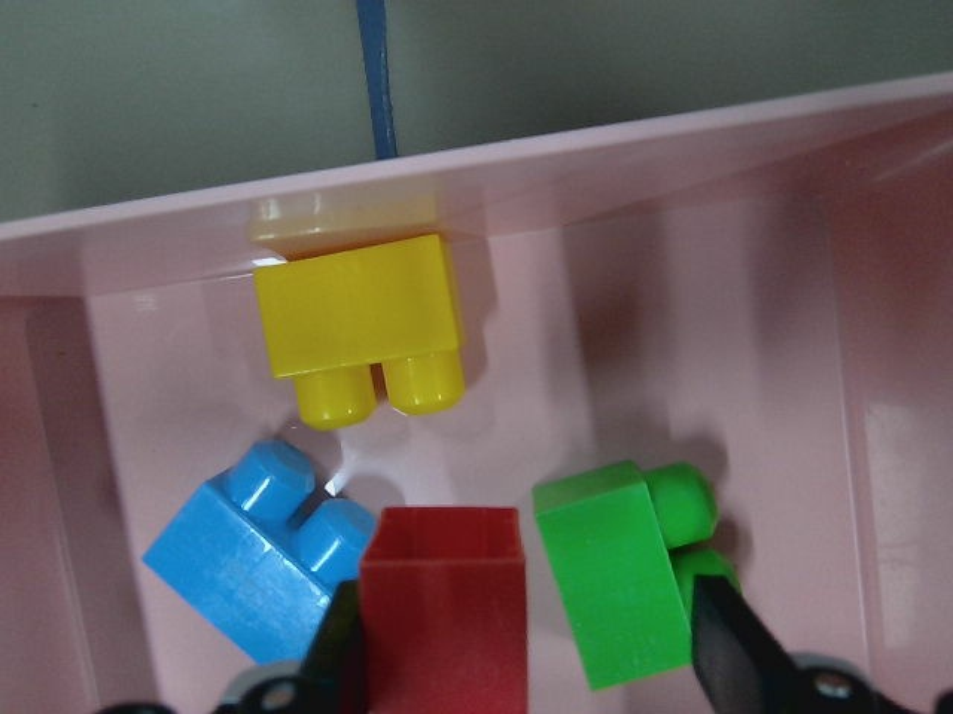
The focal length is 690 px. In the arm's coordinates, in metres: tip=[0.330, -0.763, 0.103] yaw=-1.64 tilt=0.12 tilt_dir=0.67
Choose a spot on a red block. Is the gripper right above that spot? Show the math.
Red block: pixel (441, 568)
Spot straight below the gripper: (530, 606)
Error right in the picture ≈ -0.018 m
Error up in the picture ≈ 0.014 m
Picture right, in the arm's axes = (cos(yaw), sin(yaw)) = (cos(-1.64), sin(-1.64)) = (-0.069, -0.998)
Picture up, in the arm's axes = (-sin(yaw), cos(yaw)) = (0.998, -0.069)
Move = error right × picture right + error up × picture up = -0.018 × (-0.069, -0.998) + 0.014 × (0.998, -0.069) = (0.015, 0.017) m
Target = tip + move = (0.330, -0.763) + (0.015, 0.017) = (0.345, -0.746) m
Distance to move = √(0.015² + 0.017²) = 0.023 m
Lined up (within 0.02 m)? 0.023 ≥ 0.02, so no
